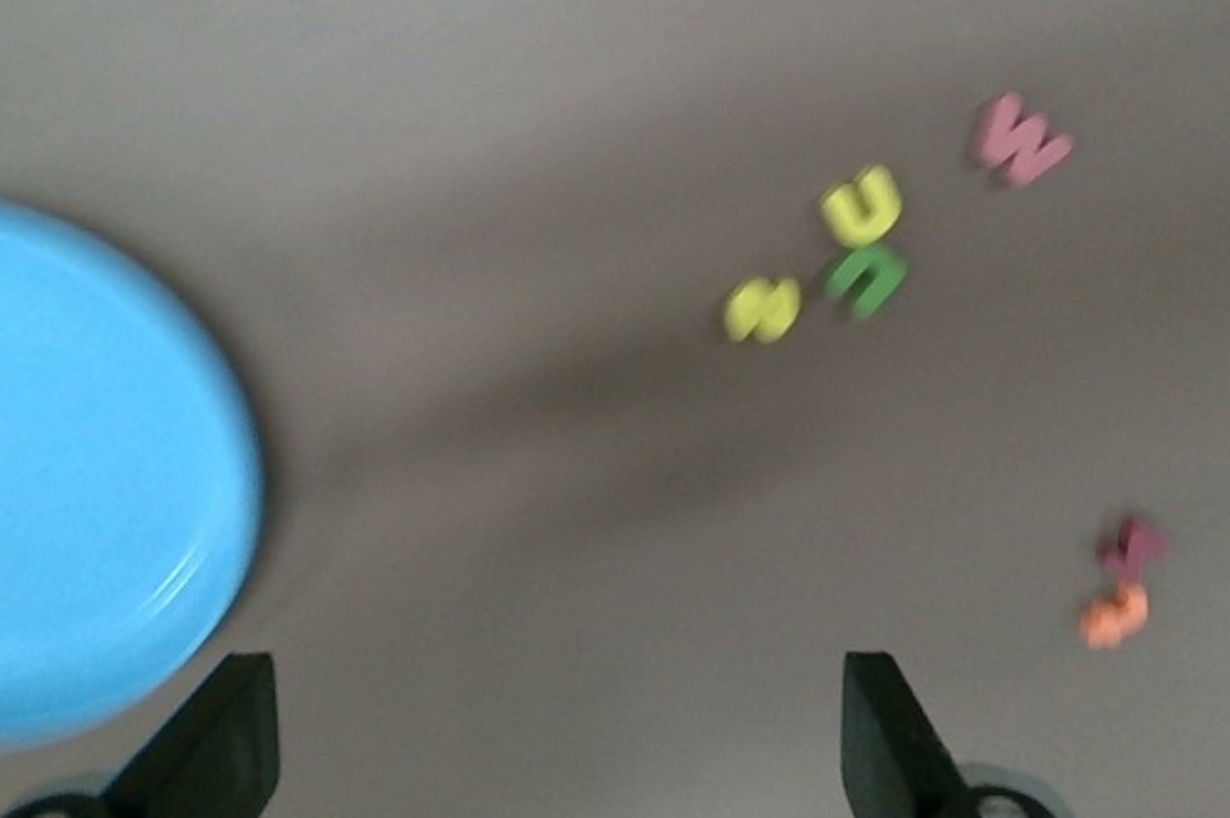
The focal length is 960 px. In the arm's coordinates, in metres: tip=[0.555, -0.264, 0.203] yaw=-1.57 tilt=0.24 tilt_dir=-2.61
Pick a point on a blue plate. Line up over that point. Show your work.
Blue plate: pixel (45, 474)
Spot straight below the gripper: (527, 318)
Error right in the picture ≈ -0.178 m
Error up in the picture ≈ -0.047 m
Picture right, in the arm's axes = (cos(yaw), sin(yaw)) = (cos(-1.57), sin(-1.57)) = (0.001, -1.000)
Picture up, in the arm's axes = (-sin(yaw), cos(yaw)) = (1.000, 0.001)
Move = error right * picture right + error up * picture up = -0.178 * (0.001, -1.000) + (-0.047) * (1.000, 0.001) = (-0.047, 0.178) m
New position = tip + move = (0.555, -0.264) + (-0.047, 0.178) = (0.508, -0.086) m
Length of the move = sqrt((-0.047)^2 + 0.178^2) = 0.184 m
Lined up already (within 0.02 m)? 0.184 >= 0.02, so no
